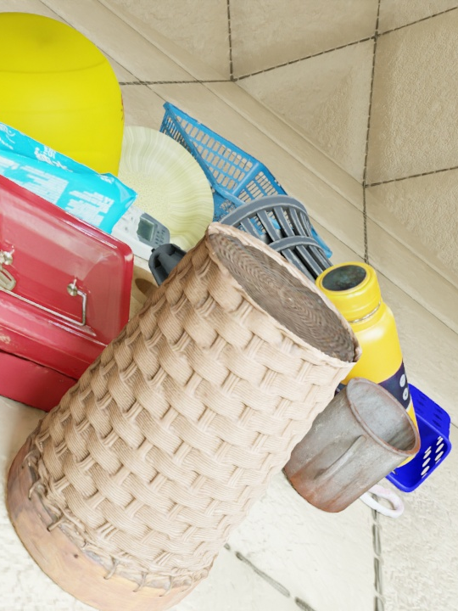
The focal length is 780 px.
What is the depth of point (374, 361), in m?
0.764
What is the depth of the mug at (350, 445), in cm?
73.8
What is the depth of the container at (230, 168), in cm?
135.6
